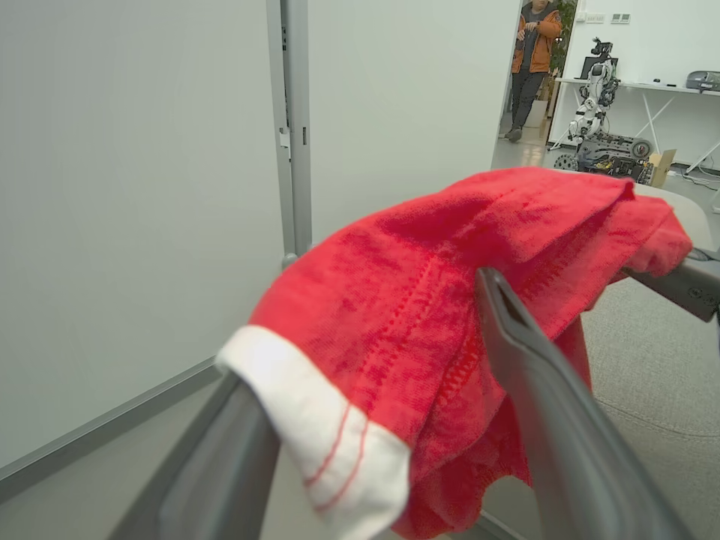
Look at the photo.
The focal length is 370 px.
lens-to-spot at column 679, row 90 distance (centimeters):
270.1
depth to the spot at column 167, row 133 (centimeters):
56.2
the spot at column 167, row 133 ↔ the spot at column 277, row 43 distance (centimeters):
23.2
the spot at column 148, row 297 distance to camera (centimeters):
65.2
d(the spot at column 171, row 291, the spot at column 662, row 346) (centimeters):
73.3
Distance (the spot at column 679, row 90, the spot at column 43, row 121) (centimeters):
398.1
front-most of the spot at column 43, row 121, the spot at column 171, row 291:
spot at column 43, row 121
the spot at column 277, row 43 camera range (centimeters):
60.9
